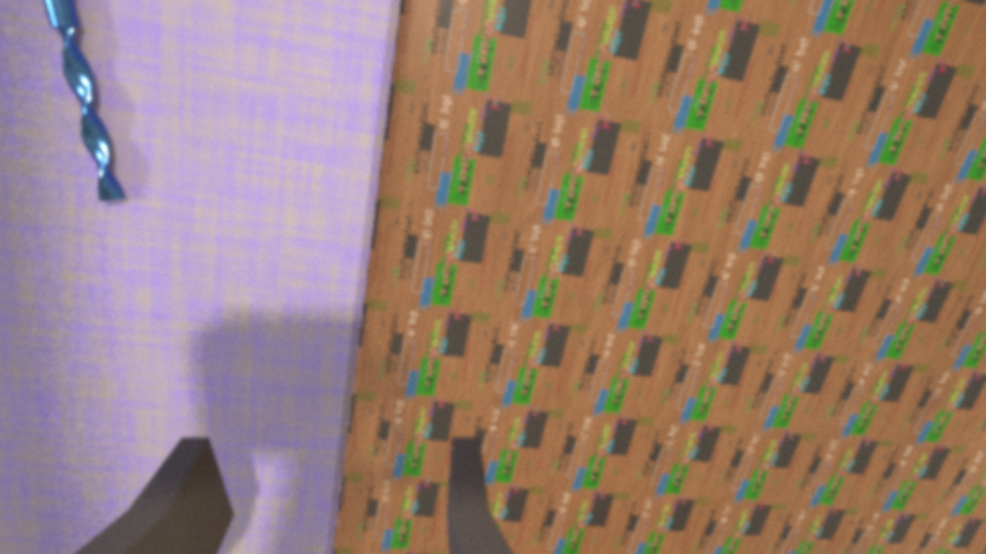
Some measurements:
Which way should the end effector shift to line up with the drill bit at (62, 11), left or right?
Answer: left
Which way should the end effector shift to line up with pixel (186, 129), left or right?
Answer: left
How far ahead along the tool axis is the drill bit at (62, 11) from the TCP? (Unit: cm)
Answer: 4.4 cm
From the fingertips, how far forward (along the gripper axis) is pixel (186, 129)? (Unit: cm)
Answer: 4.7 cm
